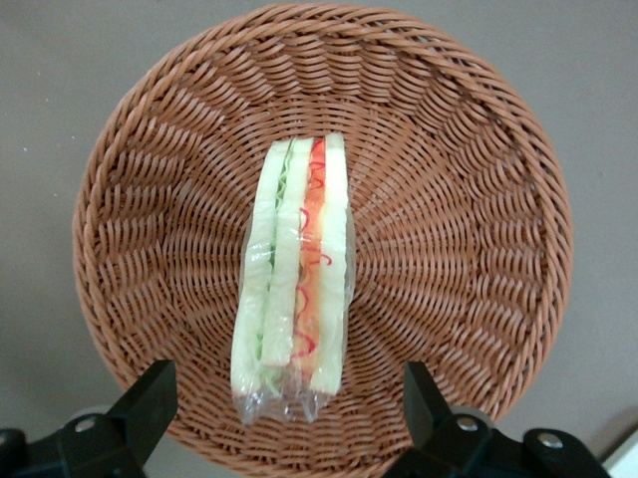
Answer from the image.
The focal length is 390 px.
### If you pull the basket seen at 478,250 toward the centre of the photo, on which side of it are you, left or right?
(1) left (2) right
(1) left

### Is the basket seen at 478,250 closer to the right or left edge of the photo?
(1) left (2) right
(2) right

